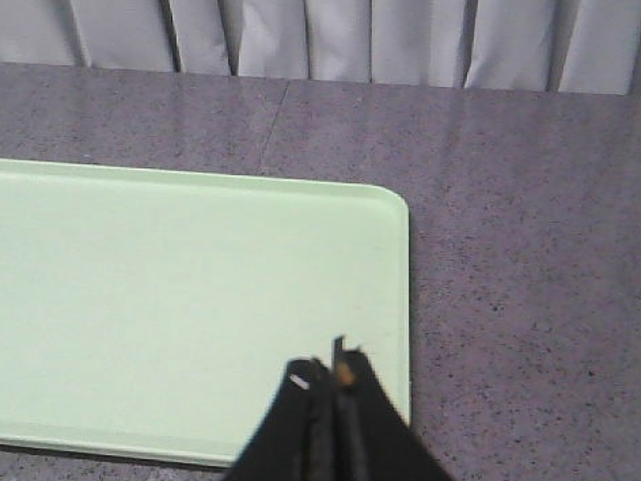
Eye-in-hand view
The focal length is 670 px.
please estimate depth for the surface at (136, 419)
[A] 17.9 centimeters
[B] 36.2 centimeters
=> [B] 36.2 centimeters
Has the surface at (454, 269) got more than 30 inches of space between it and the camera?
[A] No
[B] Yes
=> [A] No
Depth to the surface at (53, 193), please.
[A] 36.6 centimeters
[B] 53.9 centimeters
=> [B] 53.9 centimeters
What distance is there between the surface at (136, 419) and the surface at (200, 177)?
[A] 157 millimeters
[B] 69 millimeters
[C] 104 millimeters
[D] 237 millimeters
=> [D] 237 millimeters
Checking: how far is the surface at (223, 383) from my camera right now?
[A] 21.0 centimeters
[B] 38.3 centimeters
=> [B] 38.3 centimeters
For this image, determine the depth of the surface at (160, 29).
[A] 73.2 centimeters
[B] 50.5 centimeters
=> [A] 73.2 centimeters
